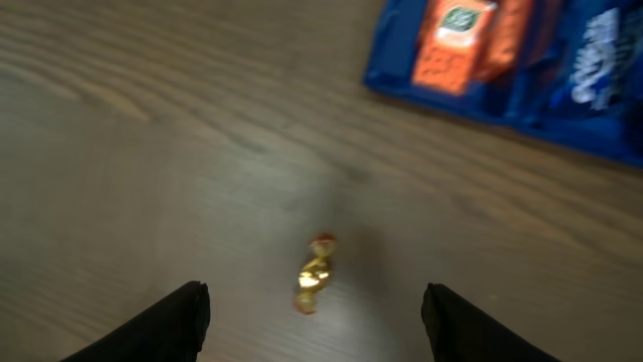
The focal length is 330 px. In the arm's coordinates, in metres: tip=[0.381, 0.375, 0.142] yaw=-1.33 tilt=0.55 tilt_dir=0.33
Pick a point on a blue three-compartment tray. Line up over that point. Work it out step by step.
Blue three-compartment tray: at (507, 102)
Spot straight below the gripper: (331, 236)
Offset right in the image ≈ 0.109 m
Offset up in the image ≈ 0.092 m
Image right, in the arm's axes = (cos(yaw), sin(yaw)) = (cos(-1.33), sin(-1.33)) = (0.238, -0.971)
Image up, in the arm's axes = (-sin(yaw), cos(yaw)) = (0.971, 0.238)
Move = offset right × image right + offset up × image up = 0.109 × (0.238, -0.971) + 0.092 × (0.971, 0.238) = (0.115, -0.084) m
New position = tip + move = (0.381, 0.375) + (0.115, -0.084) = (0.496, 0.291) m
Distance to move = √(0.115² + (-0.084)²) = 0.142 m
Lined up already (within 0.02 m)? 0.142 ≥ 0.02, so no
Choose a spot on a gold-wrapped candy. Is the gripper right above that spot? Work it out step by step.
Gold-wrapped candy: at (315, 273)
Spot straight below the gripper: (331, 236)
Offset right in the image ≈ -0.010 m
Offset up in the image ≈ -0.024 m
Image right, in the arm's axes = (cos(yaw), sin(yaw)) = (cos(-1.33), sin(-1.33)) = (0.238, -0.971)
Image up, in the arm's axes = (-sin(yaw), cos(yaw)) = (0.971, 0.238)
Move = offset right × image right + offset up × image up = -0.010 × (0.238, -0.971) + (-0.024) × (0.971, 0.238) = (-0.026, 0.004) m
New position = tip + move = (0.381, 0.375) + (-0.026, 0.004) = (0.355, 0.379) m
Distance to move = √((-0.026)² + 0.004²) = 0.026 m
Lined up (within 0.02 m)? 0.026 ≥ 0.02, so no
